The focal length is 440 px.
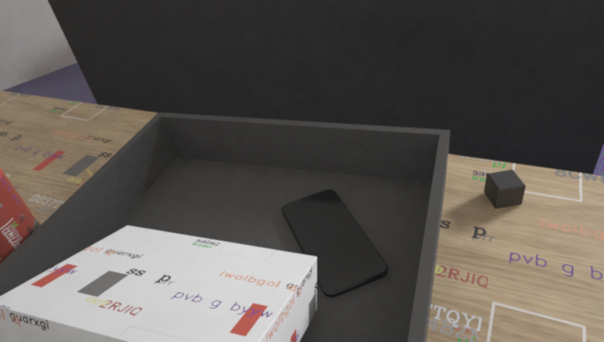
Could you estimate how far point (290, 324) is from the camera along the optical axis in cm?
35.3

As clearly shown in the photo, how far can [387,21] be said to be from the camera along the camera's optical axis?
2.783 ft

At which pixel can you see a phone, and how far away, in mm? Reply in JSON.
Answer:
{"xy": [334, 243], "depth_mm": 479}

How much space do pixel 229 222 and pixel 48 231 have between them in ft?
0.637

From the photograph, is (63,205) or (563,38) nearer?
(63,205)

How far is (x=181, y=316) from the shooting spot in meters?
0.323

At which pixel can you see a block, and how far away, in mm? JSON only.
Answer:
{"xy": [504, 189], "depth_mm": 483}

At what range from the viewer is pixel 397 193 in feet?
1.770

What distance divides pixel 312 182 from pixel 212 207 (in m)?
0.132

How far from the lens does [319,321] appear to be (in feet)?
1.364

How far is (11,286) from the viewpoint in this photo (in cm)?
43.4

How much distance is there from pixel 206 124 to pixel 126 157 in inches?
4.43

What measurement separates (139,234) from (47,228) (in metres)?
0.101

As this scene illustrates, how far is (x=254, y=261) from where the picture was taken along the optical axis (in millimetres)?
401

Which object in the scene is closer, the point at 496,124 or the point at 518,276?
the point at 518,276

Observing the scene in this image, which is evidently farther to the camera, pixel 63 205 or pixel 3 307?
pixel 63 205

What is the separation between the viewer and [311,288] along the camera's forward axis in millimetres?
401

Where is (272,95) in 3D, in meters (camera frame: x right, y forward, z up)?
(-0.072, 1.083, 0.186)

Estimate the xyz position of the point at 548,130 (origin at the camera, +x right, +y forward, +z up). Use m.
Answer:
(0.474, 0.847, 0.077)
